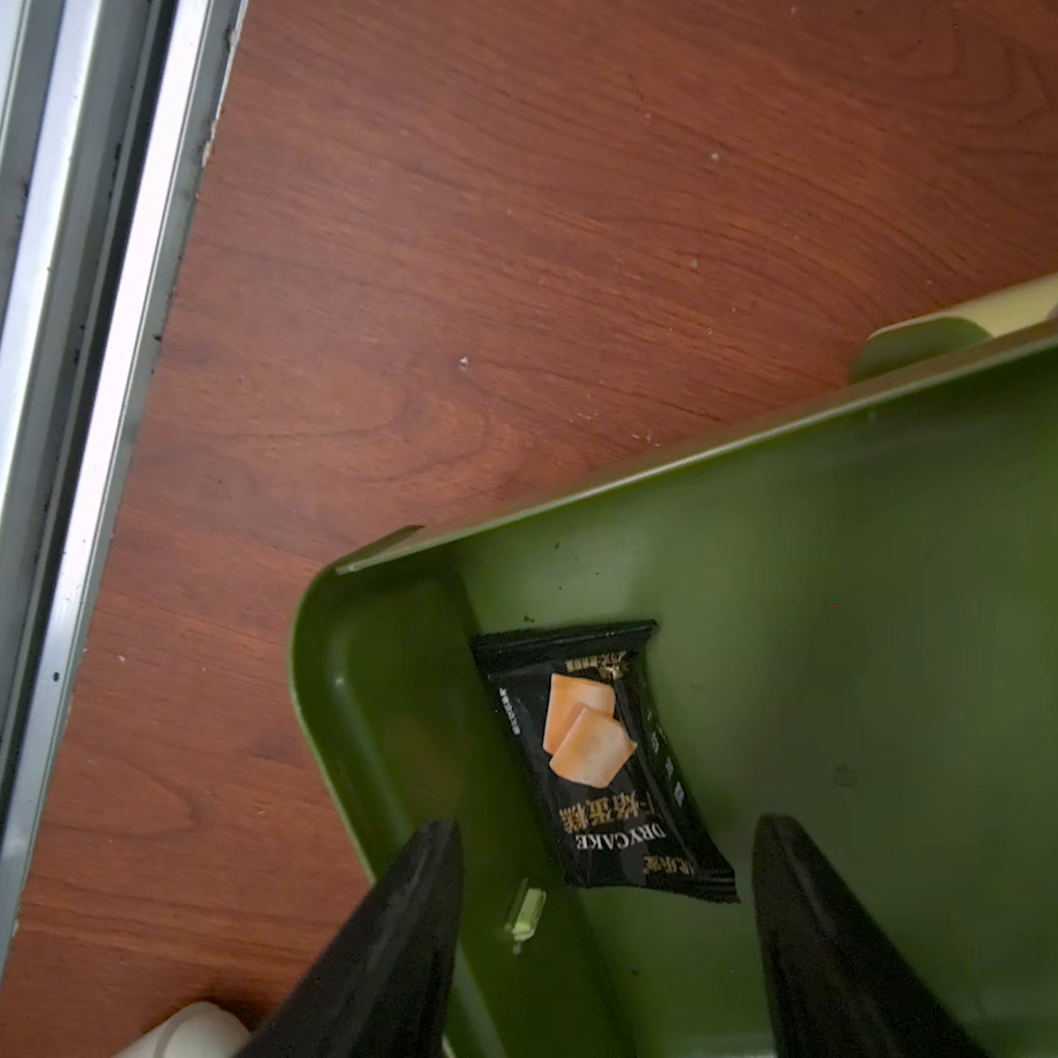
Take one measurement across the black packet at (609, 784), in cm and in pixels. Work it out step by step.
Real size ≈ 7.3 cm
Endpoints: (561, 628), (642, 887)
Apparent size = √((642 - 561)² + (887 - 628)²) = 271 px
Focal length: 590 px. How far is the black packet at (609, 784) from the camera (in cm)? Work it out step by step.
Depth = focal length × real size / apparent size = 590 × 7.3 / 271 = 15.9 cm
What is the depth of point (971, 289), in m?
0.205
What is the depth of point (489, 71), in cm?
17.9
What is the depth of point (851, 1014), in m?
0.063
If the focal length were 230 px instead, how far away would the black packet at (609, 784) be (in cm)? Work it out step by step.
Depth = focal length × real size / apparent size = 230 × 7.3 / 271 = 6.2 cm
